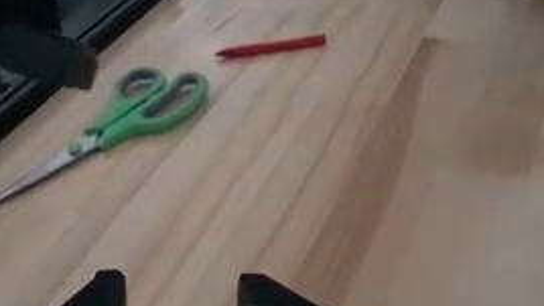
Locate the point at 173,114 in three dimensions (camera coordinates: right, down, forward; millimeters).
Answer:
(-70, -28, 466)

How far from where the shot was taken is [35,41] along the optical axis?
269 millimetres

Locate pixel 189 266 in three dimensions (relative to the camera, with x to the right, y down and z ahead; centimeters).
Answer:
(-4.5, 6.3, 35.9)

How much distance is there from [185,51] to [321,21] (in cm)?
11.9

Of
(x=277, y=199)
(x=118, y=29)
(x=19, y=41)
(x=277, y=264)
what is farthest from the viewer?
(x=118, y=29)

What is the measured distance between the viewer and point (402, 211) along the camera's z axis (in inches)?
15.42

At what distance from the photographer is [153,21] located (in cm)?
60.7

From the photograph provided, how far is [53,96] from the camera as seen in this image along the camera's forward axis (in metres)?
0.510

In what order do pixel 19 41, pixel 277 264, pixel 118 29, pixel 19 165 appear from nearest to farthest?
pixel 19 41 → pixel 277 264 → pixel 19 165 → pixel 118 29

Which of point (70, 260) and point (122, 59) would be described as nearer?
point (70, 260)

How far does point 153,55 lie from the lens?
1.816 ft

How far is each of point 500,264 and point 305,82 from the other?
0.206 m

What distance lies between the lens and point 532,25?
559 millimetres

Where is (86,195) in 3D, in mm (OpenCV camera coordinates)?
(-119, 27, 410)

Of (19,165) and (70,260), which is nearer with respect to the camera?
(70,260)

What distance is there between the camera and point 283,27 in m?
0.579

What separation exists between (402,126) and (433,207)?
0.260 ft

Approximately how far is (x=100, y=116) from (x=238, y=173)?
0.125 metres

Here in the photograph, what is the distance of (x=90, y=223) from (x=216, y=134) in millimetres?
114

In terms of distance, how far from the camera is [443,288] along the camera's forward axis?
0.346m

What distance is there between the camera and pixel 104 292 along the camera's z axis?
3.62 inches

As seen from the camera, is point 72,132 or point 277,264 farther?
point 72,132

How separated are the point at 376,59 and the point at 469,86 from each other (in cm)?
7.1
